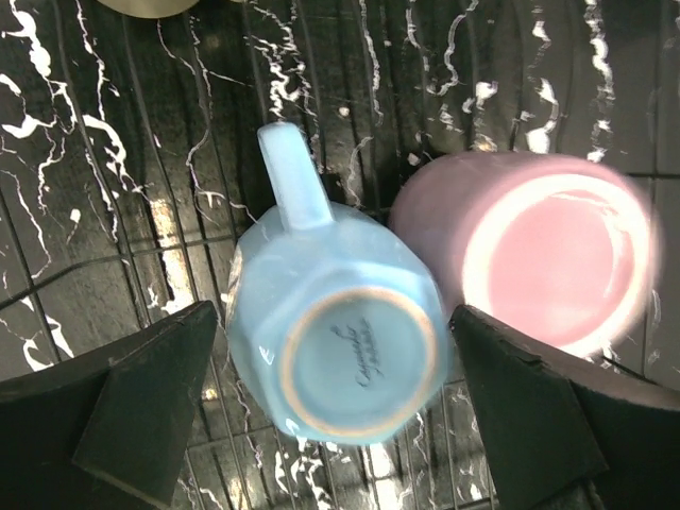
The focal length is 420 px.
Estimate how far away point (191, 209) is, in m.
0.229
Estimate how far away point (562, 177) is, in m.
0.142
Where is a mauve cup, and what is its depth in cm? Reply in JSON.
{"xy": [542, 241], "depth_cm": 14.7}
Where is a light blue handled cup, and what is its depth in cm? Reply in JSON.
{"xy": [338, 332], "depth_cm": 11.7}
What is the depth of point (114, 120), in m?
0.212
